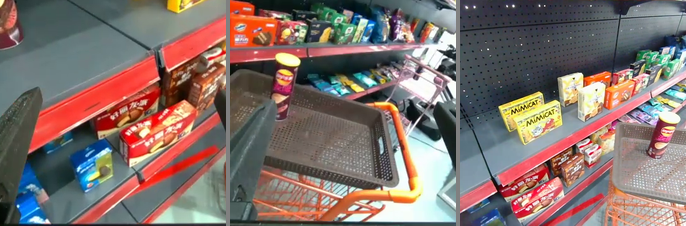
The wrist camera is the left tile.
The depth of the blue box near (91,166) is 53.1 centimetres.
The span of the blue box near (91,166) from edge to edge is 9.8 centimetres.
